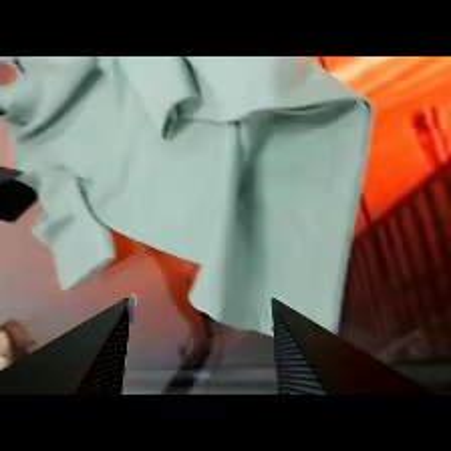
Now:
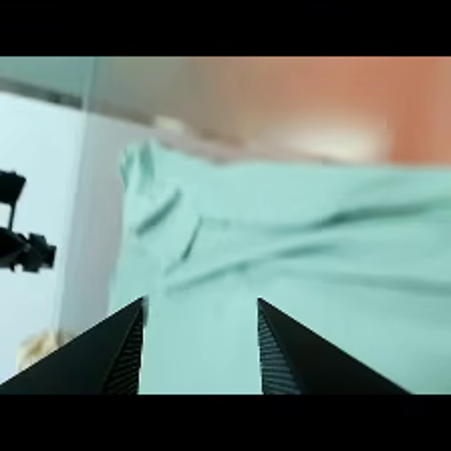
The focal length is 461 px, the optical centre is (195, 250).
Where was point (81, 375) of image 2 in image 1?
on the gripper
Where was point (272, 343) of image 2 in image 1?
on the gripper
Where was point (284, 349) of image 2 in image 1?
on the gripper
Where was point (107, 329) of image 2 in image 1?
on the gripper
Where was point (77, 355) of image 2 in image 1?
on the gripper
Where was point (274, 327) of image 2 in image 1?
on the gripper
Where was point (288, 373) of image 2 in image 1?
on the gripper
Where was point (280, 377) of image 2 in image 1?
on the gripper
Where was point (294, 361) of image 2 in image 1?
on the gripper
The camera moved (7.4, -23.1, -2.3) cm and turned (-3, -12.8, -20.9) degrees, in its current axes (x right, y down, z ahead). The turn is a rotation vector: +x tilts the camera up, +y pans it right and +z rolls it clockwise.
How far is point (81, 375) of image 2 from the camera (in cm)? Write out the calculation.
Match in image 1: it moves with the camera, so can't triangulate
Depth by eye: about 12.8 cm
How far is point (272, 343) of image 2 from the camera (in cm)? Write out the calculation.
Match in image 1: it moves with the camera, so can't triangulate
Depth by eye: about 16.7 cm
